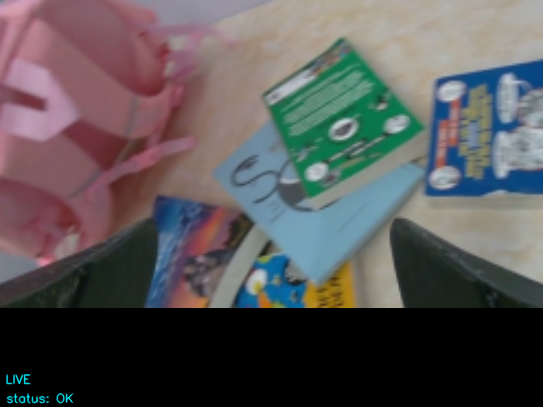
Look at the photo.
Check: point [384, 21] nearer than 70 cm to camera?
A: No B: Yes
B
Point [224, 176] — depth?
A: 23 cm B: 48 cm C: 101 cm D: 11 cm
B
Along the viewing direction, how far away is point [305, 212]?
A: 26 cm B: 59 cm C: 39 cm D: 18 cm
C
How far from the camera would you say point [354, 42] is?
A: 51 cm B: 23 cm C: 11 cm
A
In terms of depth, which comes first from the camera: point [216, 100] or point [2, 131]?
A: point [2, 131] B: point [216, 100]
A
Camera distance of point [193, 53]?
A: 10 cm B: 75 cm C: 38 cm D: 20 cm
B
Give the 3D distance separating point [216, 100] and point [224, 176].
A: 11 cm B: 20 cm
B
